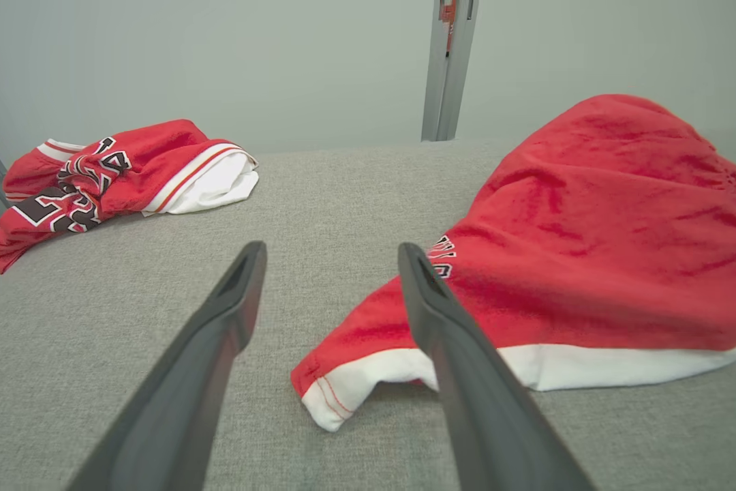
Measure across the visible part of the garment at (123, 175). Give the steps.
True size ~ 23.0 cm
Opposite edges: (4, 212), (233, 143)
Size in the image = sqrt((233 - 4)**2 + (212 - 143)**2) = 239 px
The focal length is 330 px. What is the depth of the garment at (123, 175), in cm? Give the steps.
Distance = focal length * true size / size in the image = 330 * 23.0 / 239 = 31.8 cm
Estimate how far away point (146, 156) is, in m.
0.318
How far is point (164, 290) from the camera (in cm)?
24.3
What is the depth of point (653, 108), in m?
0.215
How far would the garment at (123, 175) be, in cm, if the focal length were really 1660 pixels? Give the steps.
Distance = focal length * true size / size in the image = 1660 * 23.0 / 239 = 159.7 cm
